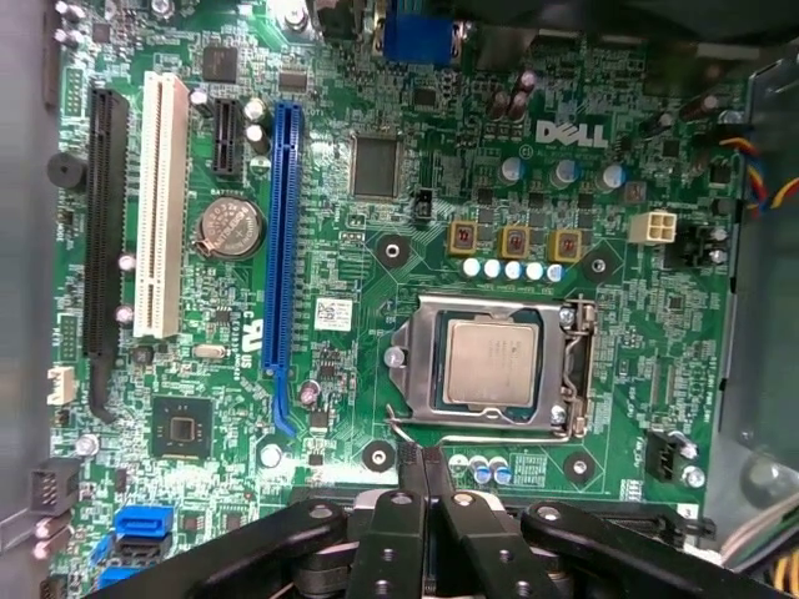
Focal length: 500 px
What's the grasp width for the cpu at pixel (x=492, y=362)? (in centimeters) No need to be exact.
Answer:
I'd say 3 centimeters.
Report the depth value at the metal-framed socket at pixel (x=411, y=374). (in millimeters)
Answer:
That's 180 millimeters.
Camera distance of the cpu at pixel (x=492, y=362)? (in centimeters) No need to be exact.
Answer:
The depth is 18 centimeters.
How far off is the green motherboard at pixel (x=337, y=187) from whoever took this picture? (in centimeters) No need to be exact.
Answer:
The camera is 18 centimeters from the green motherboard at pixel (x=337, y=187).
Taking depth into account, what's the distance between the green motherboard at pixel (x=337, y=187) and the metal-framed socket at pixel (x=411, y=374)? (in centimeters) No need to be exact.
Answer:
Looks like 7 centimeters.
